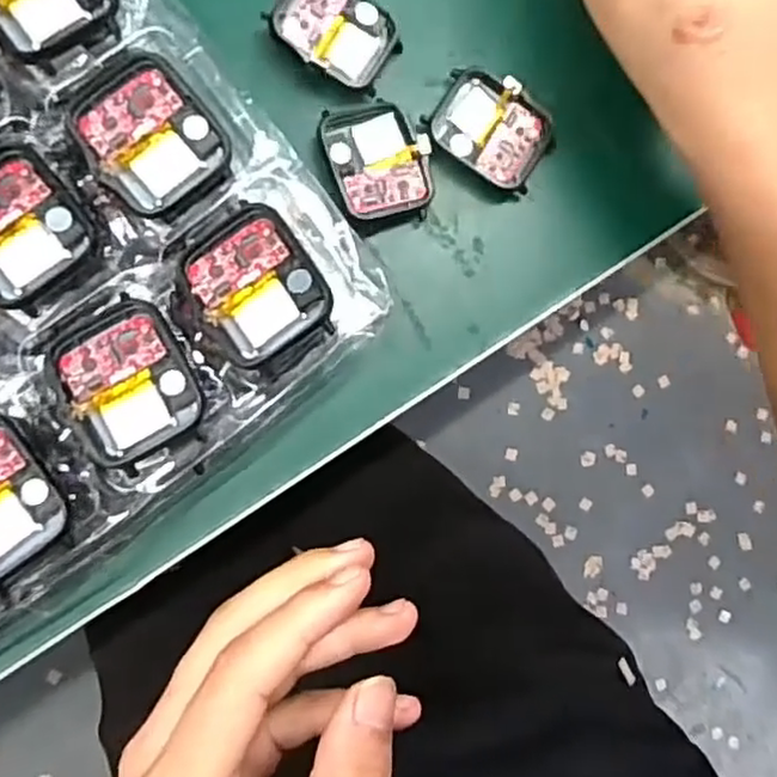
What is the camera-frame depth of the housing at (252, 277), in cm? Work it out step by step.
Edge pixels: (189, 335), (304, 249)
Real span across the line of sight ≈ 4.3 cm
Apparent span = √((304 - 189)² + (335 - 249)²) = 144 px
Focal length ≈ 780 px
Distance from the camera = focal length · real span / apparent span = 780 · 4.3 / 144 = 23.3 cm
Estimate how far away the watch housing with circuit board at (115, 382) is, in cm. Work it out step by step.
Edge pixels: (92, 319), (162, 446)
Real span across the line of sight ≈ 4.2 cm
Apparent span = √((162 - 92)² + (446 - 319)²) = 145 px
Distance from the camera = focal length · real span / apparent span = 780 · 4.2 / 145 = 22.6 cm
